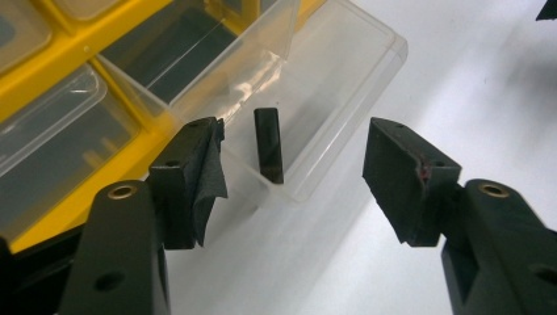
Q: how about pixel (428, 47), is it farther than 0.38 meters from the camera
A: no
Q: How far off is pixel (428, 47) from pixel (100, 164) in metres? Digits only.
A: 0.321
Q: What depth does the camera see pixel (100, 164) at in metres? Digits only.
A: 0.197
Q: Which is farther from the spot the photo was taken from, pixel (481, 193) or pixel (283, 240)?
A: pixel (283, 240)
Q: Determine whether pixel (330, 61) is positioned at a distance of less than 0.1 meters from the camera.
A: no
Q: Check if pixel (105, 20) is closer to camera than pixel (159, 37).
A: yes
